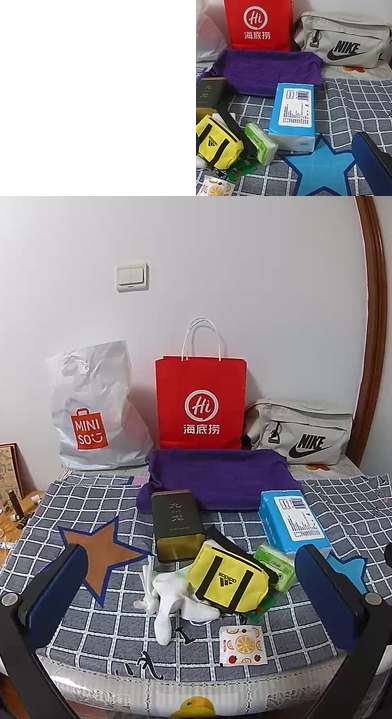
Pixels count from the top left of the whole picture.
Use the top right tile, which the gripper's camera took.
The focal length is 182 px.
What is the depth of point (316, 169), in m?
0.312
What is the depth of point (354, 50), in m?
0.584
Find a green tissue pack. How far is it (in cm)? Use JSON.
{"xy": [262, 143], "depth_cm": 31.2}
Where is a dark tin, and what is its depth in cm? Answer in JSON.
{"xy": [209, 97], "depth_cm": 40.1}
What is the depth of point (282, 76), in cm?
57.6
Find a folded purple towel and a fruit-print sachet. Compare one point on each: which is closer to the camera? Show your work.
Folded purple towel: at (269, 69), depth ≈ 61.0 cm
Fruit-print sachet: at (214, 193), depth ≈ 26.9 cm
Compare the depths: 26.9 < 61.0
Closer to the camera: fruit-print sachet
